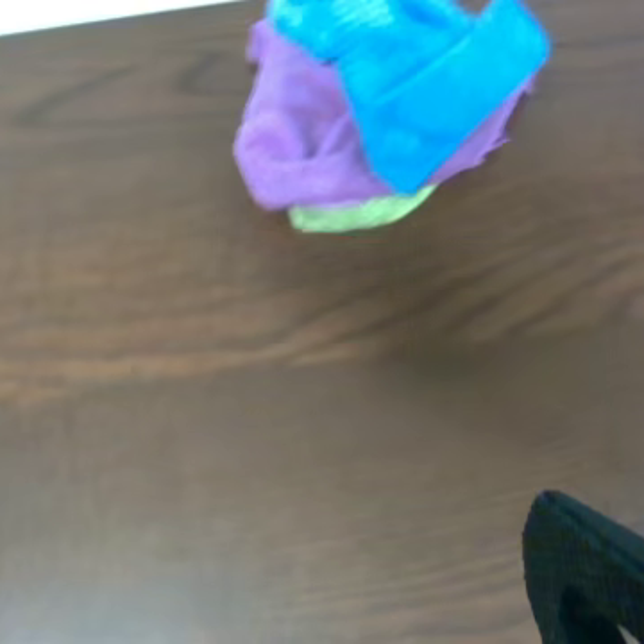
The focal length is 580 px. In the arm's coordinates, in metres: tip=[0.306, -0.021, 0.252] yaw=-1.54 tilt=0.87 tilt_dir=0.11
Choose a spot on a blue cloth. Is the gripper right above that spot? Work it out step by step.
Blue cloth: at (433, 61)
Where the gripper would land: (283, 575)
Gap right in the picture ≈ 0.100 m
Gap up in the picture ≈ 0.278 m
Picture right, in the arm's axes = (cos(yaw), sin(yaw)) = (cos(-1.54), sin(-1.54)) = (0.031, -1.000)
Picture up, in the arm's axes = (-sin(yaw), cos(yaw)) = (1.000, 0.031)
Move = gap right * picture right + gap up * picture up = 0.100 * (0.031, -1.000) + 0.278 * (1.000, 0.031) = (0.281, -0.091) m
Goal = tip + move = (0.306, -0.021) + (0.281, -0.091) = (0.587, -0.112) m
Length of the move = sqrt(0.281^2 + (-0.091)^2) = 0.295 m
Lined up (within 0.02 m)? 0.295 >= 0.02, so no
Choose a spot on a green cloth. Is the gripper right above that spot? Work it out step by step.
Green cloth: at (381, 211)
Where the gripper would land: (283, 575)
Gap right in the picture ≈ 0.074 m
Gap up in the picture ≈ 0.232 m
Picture right, in the arm's axes = (cos(yaw), sin(yaw)) = (cos(-1.54), sin(-1.54)) = (0.031, -1.000)
Picture up, in the arm's axes = (-sin(yaw), cos(yaw)) = (1.000, 0.031)
Move = gap right * picture right + gap up * picture up = 0.074 * (0.031, -1.000) + 0.232 * (1.000, 0.031) = (0.234, -0.067) m
Goal = tip + move = (0.306, -0.021) + (0.234, -0.067) = (0.540, -0.088) m
Length of the move = sqrt(0.234^2 + (-0.067)^2) = 0.243 m
Lined up (within 0.02 m)? 0.243 >= 0.02, so no
